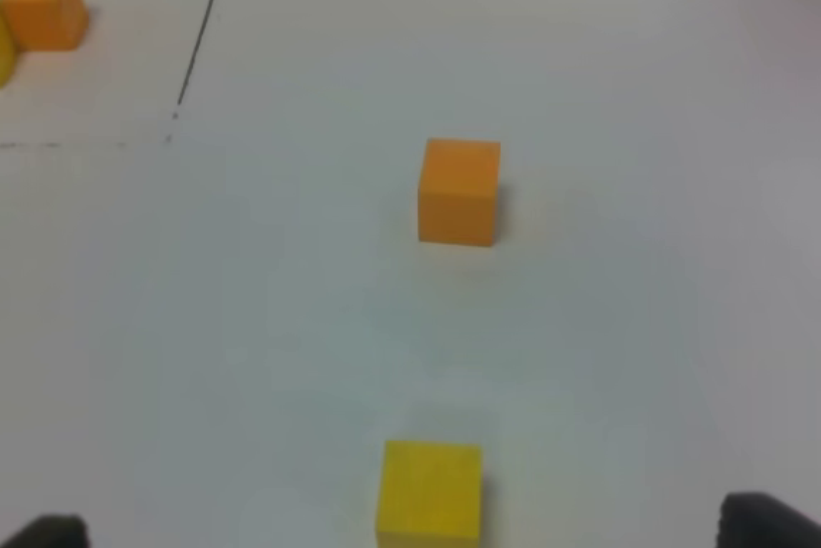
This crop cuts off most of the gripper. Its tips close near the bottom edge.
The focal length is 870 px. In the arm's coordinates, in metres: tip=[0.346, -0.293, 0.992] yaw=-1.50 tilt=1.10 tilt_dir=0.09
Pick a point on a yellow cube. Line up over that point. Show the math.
Yellow cube: at (431, 505)
Going straight down, the gripper lands: below the image
Gap right in the image ~ 0.021 m
Gap up in the image ~ 0.099 m
Image right, in the arm's axes = (cos(yaw), sin(yaw)) = (cos(-1.50), sin(-1.50)) = (0.071, -0.997)
Image up, in the arm's axes = (-sin(yaw), cos(yaw)) = (0.997, 0.071)
Move = gap right * image right + gap up * image up = 0.021 * (0.071, -0.997) + 0.099 * (0.997, 0.071) = (0.100, -0.014) m
New position = tip + move = (0.346, -0.293) + (0.100, -0.014) = (0.446, -0.307) m
Distance to move = sqrt(0.100**2 + (-0.014)**2) = 0.101 m
Lined up to begin with (within 0.02 m)? 0.101 >= 0.02, so no
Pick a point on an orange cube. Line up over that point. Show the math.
Orange cube: at (459, 193)
Going straight down, the gripper lands: below the image
Gap right in the image ~ 0.045 m
Gap up in the image ~ 0.258 m
Image right, in the arm's axes = (cos(yaw), sin(yaw)) = (cos(-1.50), sin(-1.50)) = (0.071, -0.997)
Image up, in the arm's axes = (-sin(yaw), cos(yaw)) = (0.997, 0.071)
Move = gap right * image right + gap up * image up = 0.045 * (0.071, -0.997) + 0.258 * (0.997, 0.071) = (0.260, -0.027) m
New position = tip + move = (0.346, -0.293) + (0.260, -0.027) = (0.606, -0.320) m
Distance to move = sqrt(0.260**2 + (-0.027)**2) = 0.261 m
Lined up to begin with (within 0.02 m)? 0.261 >= 0.02, so no
